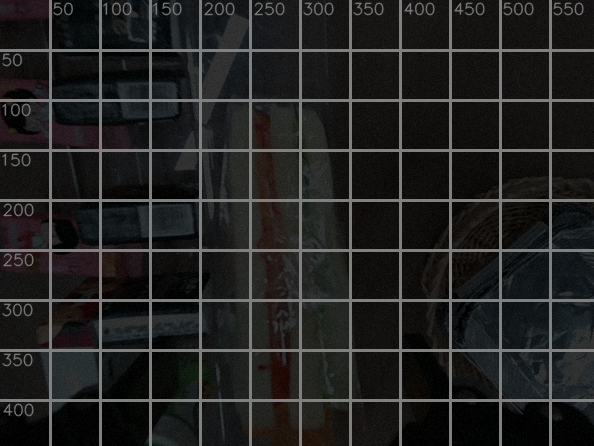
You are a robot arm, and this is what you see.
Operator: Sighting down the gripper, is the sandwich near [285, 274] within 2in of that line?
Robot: yes
